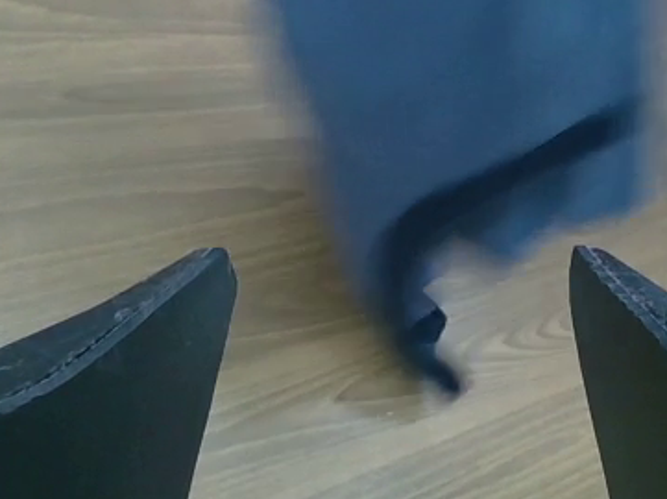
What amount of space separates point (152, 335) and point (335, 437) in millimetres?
327

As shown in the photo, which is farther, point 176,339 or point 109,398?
point 176,339

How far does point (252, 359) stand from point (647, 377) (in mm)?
342

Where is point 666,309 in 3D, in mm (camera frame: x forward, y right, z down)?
(101, 48, 9)

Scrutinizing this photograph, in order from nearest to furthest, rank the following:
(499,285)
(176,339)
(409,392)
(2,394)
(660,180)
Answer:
1. (2,394)
2. (176,339)
3. (409,392)
4. (499,285)
5. (660,180)

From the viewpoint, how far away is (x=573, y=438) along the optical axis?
0.480 metres

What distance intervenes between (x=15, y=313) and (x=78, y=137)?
10.5 centimetres

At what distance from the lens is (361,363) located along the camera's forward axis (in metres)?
0.446

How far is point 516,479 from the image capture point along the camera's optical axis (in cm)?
45.7

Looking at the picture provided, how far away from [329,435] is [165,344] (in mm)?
321

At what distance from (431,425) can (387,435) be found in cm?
3.0

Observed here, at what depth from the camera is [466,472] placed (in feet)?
1.465

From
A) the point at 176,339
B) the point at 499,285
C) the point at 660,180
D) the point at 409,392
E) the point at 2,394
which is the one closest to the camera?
the point at 2,394

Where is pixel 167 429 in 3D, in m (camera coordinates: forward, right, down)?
(0.122, -0.026, 0.028)

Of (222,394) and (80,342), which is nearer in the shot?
(80,342)

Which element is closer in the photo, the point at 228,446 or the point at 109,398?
the point at 109,398

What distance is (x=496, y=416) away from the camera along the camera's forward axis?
1.529 ft

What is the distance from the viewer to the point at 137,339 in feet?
0.357

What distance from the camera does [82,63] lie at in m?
0.447

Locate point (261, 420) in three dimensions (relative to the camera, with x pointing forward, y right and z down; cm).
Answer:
(41.6, -3.8, 9.3)

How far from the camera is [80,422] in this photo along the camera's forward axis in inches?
3.68

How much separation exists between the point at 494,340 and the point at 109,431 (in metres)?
0.409

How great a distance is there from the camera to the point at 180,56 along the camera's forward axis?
1.549ft
